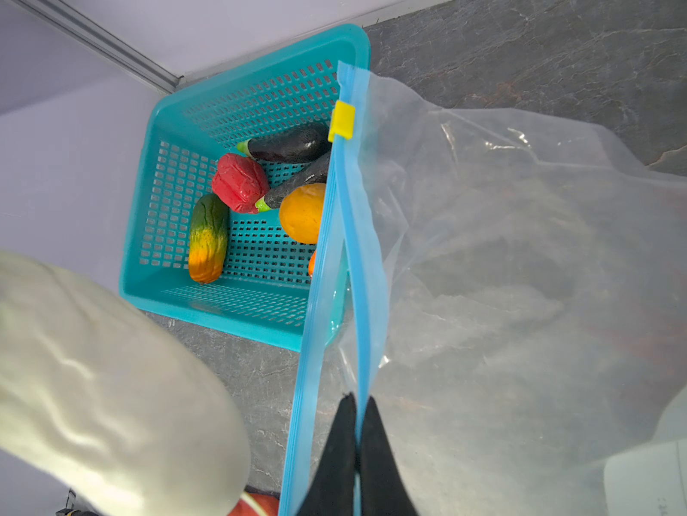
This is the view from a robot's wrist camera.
**Question:** What's the distance to the spot at pixel column 19, row 187 from the camera position?
**Answer:** 486 mm.

**Question:** Find the real distance, not the image one, between the spot at pixel column 19, row 187 and the spot at pixel column 151, row 226.
**Answer:** 272 mm.

**Question:** Is the spot at pixel column 151, row 226 further away from the camera than the spot at pixel column 585, row 193?
**Answer:** Yes.

**Question:** depth check: the spot at pixel column 406, row 373 beyond the spot at pixel column 616, row 365?
**Answer:** Yes.

**Question:** Please give distance of the spot at pixel column 287, row 96 from the spot at pixel column 406, row 373.
**Answer:** 309 mm.

**Question:** Less than 500 mm between the lens and the spot at pixel column 551, row 341?
**Answer:** Yes.

**Question:** how far is the spot at pixel column 616, row 365 from the spot at pixel column 585, row 193 in real life
**Answer:** 126 mm.

**Question:** Say the depth of the spot at pixel column 287, row 96.
**Answer:** 326 mm.

